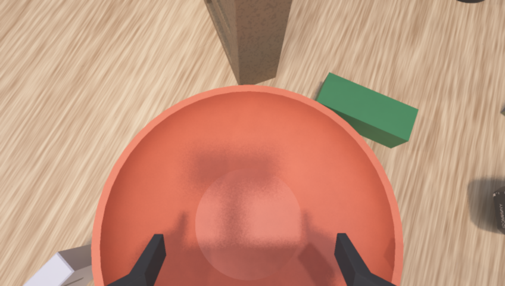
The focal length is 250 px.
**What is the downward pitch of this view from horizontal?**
Around 75 deg.

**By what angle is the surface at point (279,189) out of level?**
Around 0 deg.

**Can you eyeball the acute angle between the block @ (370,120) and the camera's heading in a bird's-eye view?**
Around 69 deg.

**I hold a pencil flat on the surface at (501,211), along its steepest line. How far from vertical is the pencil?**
Around 23 deg.

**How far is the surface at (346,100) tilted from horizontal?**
Around 0 deg.

